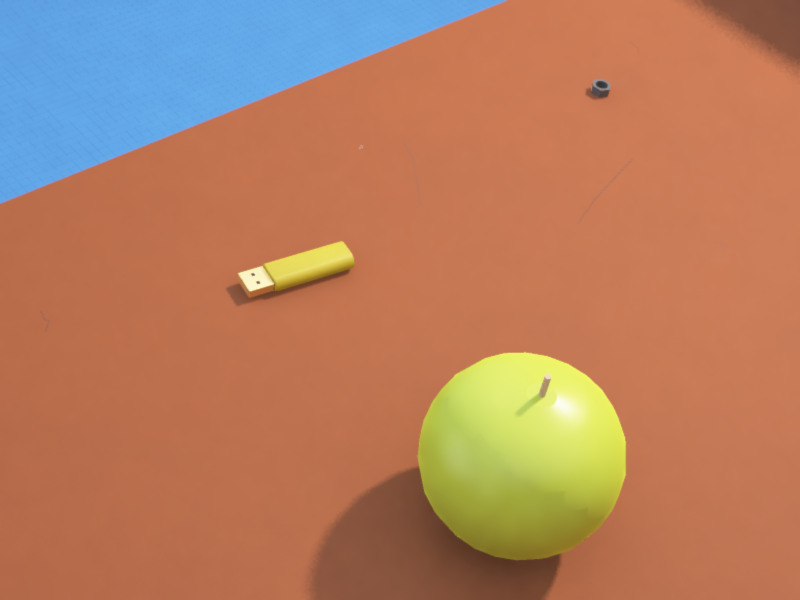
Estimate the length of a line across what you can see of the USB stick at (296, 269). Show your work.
Real size ≈ 5.3 cm
Opposite edges: (242, 286), (351, 253)
Size in pixels = √((351 - 242)² + (286 - 253)²) = 114 px
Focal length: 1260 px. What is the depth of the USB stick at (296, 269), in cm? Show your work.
Distance from the camera = focal length · real size / size in pixels = 1260 · 5.3 / 114 = 58.6 cm
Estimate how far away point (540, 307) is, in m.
0.572
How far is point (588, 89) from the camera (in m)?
0.695
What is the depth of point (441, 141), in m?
0.645
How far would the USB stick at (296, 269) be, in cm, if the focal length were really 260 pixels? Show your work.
Distance from the camera = focal length · real size / size in pixels = 260 · 5.3 / 114 = 12.1 cm
